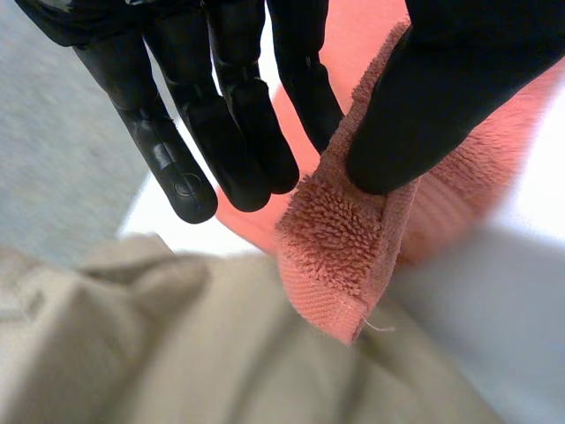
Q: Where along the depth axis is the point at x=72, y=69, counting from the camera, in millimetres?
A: 560 millimeters
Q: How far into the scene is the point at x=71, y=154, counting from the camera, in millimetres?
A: 587 millimeters
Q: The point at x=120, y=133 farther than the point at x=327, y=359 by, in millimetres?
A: 457 millimeters
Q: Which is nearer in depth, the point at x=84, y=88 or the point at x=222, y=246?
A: the point at x=222, y=246
